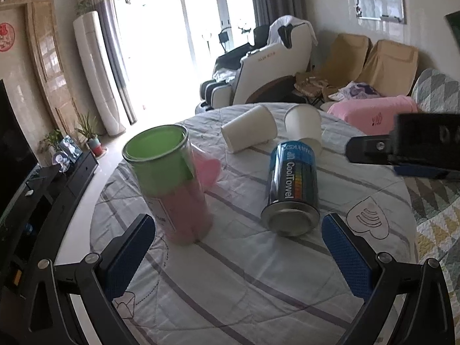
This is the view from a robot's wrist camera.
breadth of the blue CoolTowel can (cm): 5.5
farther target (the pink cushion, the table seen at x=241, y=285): pink cushion
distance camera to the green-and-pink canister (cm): 17.4
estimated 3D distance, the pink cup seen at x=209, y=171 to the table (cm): 16.2
